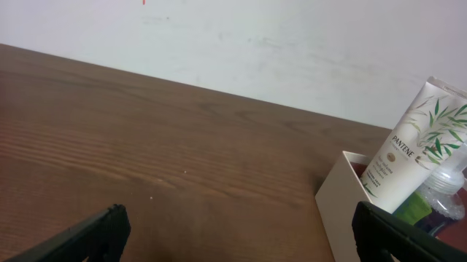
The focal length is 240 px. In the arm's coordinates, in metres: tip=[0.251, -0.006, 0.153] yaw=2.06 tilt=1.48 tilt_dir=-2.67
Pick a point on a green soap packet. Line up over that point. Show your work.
Green soap packet: pixel (414, 209)
Going straight down, the gripper lands: below the picture
Gap right in the picture ~ 0.232 m
Gap up in the picture ~ 0.118 m
Picture right, in the arm's axes = (cos(yaw), sin(yaw)) = (cos(2.06), sin(2.06)) = (-0.470, 0.883)
Picture up, in the arm's axes = (-sin(yaw), cos(yaw)) = (-0.883, -0.470)
Move = gap right * picture right + gap up * picture up = 0.232 * (-0.470, 0.883) + 0.118 * (-0.883, -0.470) = (-0.213, 0.149) m
Target = tip + move = (0.251, -0.006) + (-0.213, 0.149) = (0.038, 0.143) m
Distance to move = sqrt((-0.213)**2 + 0.149**2) = 0.260 m
Lined up already (within 0.02 m)? 0.260 >= 0.02, so no
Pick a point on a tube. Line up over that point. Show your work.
Tube: pixel (427, 137)
Going straight down, the gripper lands: below the picture
Gap right in the picture ~ 0.190 m
Gap up in the picture ~ 0.127 m
Picture right, in the arm's axes = (cos(yaw), sin(yaw)) = (cos(2.06), sin(2.06)) = (-0.470, 0.883)
Picture up, in the arm's axes = (-sin(yaw), cos(yaw)) = (-0.883, -0.470)
Move = gap right * picture right + gap up * picture up = 0.190 * (-0.470, 0.883) + 0.127 * (-0.883, -0.470) = (-0.201, 0.108) m
Target = tip + move = (0.251, -0.006) + (-0.201, 0.108) = (0.050, 0.102) m
Distance to move = sqrt((-0.201)**2 + 0.108**2) = 0.228 m
Lined up already (within 0.02 m)? 0.228 >= 0.02, so no
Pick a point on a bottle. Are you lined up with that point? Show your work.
Bottle: pixel (432, 209)
Going straight down, the gripper lands: below the picture
Gap right in the picture ~ 0.239 m
Gap up in the picture ~ 0.110 m
Picture right, in the arm's axes = (cos(yaw), sin(yaw)) = (cos(2.06), sin(2.06)) = (-0.470, 0.883)
Picture up, in the arm's axes = (-sin(yaw), cos(yaw)) = (-0.883, -0.470)
Move = gap right * picture right + gap up * picture up = 0.239 * (-0.470, 0.883) + 0.110 * (-0.883, -0.470) = (-0.209, 0.159) m
Target = tip + move = (0.251, -0.006) + (-0.209, 0.159) = (0.042, 0.153) m
Distance to move = sqrt((-0.209)**2 + 0.159**2) = 0.263 m
Lined up (within 0.02 m)? 0.263 >= 0.02, so no
